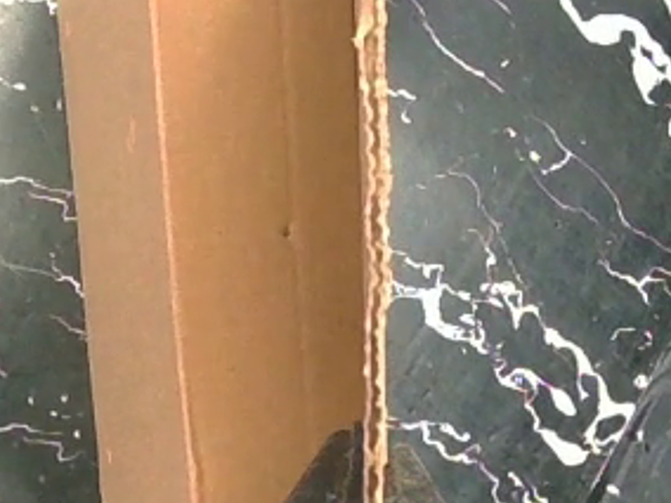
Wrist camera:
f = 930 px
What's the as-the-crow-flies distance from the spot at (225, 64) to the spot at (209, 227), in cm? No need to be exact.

About 3 centimeters.

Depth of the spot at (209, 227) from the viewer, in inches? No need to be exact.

Depth: 8 inches.

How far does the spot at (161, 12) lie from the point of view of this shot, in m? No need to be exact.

It's 0.19 meters away.

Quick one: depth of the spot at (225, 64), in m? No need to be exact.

About 0.19 meters from the camera.

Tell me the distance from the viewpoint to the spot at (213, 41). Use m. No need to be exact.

0.19 meters, roughly.

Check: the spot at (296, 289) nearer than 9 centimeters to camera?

no

